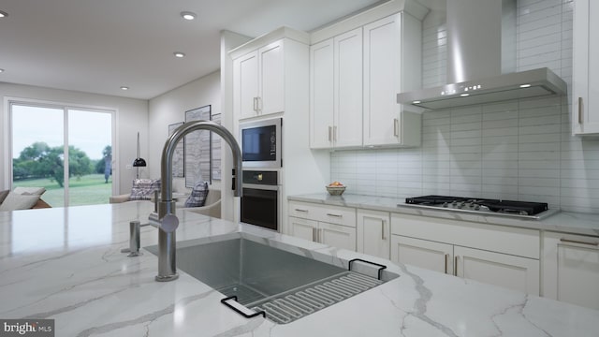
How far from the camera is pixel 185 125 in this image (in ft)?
2.85

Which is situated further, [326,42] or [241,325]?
[326,42]

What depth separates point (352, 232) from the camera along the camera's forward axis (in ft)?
8.57

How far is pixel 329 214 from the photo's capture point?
2.79 meters

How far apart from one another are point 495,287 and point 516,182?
1.81m

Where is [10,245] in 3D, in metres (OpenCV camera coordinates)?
(-1.07, 0.29, 1.26)

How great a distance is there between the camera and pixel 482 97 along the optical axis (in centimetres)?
227

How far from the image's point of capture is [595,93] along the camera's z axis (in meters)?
1.73

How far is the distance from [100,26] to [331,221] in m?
3.10

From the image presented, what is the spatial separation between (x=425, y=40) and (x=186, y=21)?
2.28 m

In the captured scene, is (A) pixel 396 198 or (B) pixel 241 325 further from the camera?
(A) pixel 396 198

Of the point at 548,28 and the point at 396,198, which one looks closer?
the point at 548,28

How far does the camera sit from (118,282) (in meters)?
0.88

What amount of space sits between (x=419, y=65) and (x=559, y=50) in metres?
0.94

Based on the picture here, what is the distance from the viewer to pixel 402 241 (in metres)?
2.28

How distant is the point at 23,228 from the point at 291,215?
1.98 metres

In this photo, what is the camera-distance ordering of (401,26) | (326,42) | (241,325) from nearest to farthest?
(241,325)
(401,26)
(326,42)

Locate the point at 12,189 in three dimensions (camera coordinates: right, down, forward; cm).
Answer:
(-491, 36, 579)

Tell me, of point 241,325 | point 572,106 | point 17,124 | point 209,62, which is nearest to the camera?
point 241,325

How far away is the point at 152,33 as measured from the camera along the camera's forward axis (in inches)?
145

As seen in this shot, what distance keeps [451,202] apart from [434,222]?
25cm

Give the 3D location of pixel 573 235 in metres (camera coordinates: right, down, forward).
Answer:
(1.31, 0.32, 1.62)

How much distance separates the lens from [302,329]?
61cm
